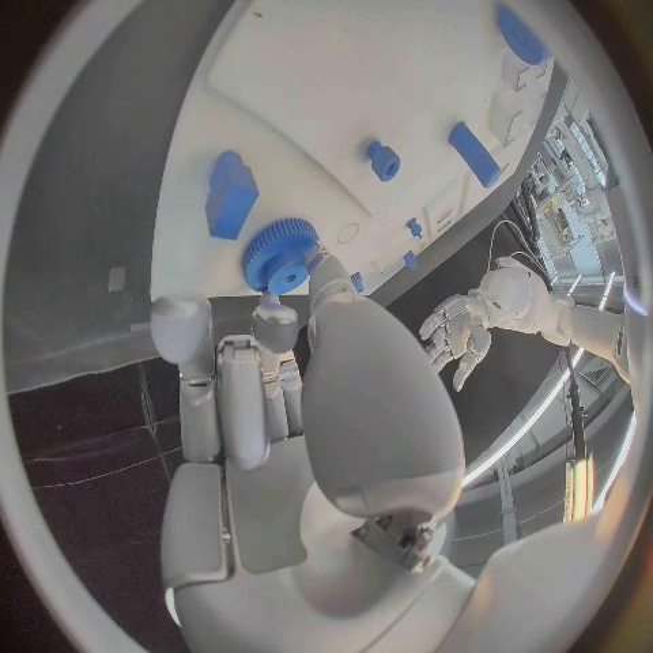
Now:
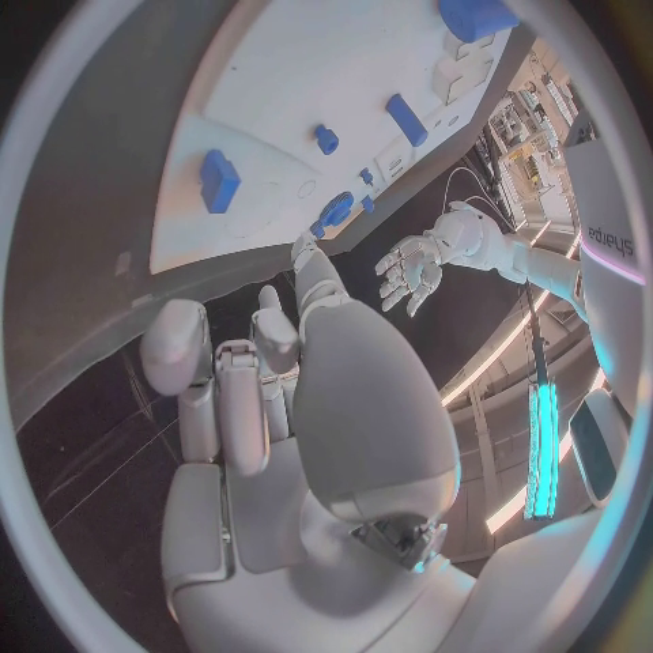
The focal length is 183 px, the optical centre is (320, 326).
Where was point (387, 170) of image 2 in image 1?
[434, 223]
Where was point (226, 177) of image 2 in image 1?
[236, 182]
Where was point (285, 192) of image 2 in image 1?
[322, 231]
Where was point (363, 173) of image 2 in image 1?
[411, 223]
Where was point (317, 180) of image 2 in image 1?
[362, 223]
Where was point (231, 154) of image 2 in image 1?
[254, 162]
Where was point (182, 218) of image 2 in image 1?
[189, 239]
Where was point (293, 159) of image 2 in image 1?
[335, 189]
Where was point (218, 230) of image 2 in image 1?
[236, 264]
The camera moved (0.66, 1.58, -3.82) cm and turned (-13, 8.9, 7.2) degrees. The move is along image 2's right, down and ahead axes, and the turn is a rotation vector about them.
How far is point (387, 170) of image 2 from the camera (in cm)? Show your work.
Same point in image 1: (434, 223)
Lens distortion: too large to triangulate
Estimated depth: about 23.9 cm
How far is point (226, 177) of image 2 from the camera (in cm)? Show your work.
Same point in image 1: (236, 182)
Lens distortion: too large to triangulate
Estimated depth: about 7.5 cm
